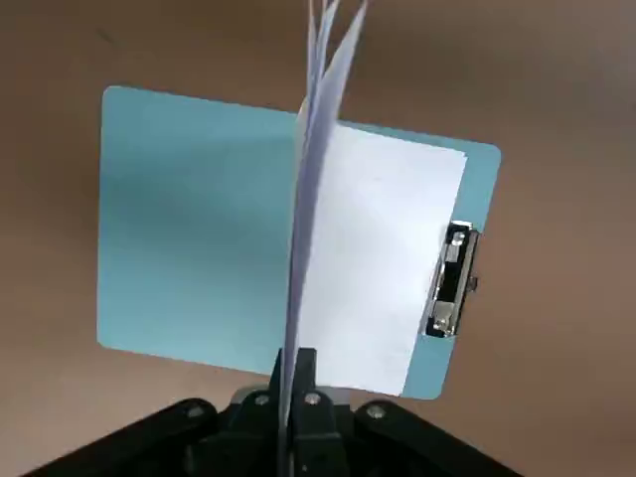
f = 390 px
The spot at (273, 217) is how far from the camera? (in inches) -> It's about 12.2 in away.
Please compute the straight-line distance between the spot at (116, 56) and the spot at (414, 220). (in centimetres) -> Roughly 26.0 cm.
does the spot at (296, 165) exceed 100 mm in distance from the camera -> yes
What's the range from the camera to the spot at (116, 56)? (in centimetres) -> It's roughly 28.9 cm from the lens.
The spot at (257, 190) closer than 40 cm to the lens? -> yes
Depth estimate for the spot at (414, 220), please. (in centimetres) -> 30.5 cm.
